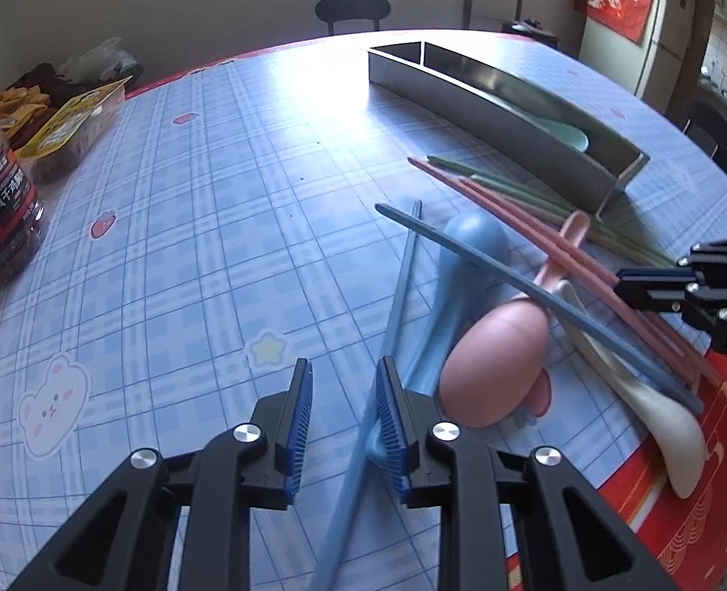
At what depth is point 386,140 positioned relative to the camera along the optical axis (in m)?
0.24

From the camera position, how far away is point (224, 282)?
0.548 ft

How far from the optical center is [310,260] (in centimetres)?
17.5

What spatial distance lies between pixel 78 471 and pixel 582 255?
0.944ft

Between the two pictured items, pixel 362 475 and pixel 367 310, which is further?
pixel 367 310

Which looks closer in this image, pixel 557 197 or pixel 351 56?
pixel 557 197

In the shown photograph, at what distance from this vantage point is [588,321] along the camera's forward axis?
0.13 meters

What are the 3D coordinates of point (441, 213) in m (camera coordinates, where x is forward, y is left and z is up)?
(0.196, -0.047, 0.049)

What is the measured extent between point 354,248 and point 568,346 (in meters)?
0.12

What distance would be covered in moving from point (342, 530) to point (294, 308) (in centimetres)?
10.1

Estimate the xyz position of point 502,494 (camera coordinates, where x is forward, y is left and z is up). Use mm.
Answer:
(67, -34, -48)

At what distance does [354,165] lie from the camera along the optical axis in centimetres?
22.3

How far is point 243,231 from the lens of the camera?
18.8 centimetres

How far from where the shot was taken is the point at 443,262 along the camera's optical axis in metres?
0.17

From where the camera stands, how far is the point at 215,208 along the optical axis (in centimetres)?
20.0

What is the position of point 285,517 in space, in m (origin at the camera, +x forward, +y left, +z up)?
(0.106, 0.028, -0.084)

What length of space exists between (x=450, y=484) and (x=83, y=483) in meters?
0.16

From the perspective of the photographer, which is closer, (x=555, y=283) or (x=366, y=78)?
(x=555, y=283)

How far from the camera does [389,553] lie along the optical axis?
9.9 centimetres

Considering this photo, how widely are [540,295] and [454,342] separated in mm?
45

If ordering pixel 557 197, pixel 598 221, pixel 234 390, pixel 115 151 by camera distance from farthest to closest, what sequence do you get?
pixel 115 151, pixel 557 197, pixel 598 221, pixel 234 390

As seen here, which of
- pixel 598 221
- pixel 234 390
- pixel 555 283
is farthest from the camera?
pixel 598 221

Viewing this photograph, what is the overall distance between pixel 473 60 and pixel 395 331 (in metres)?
0.31
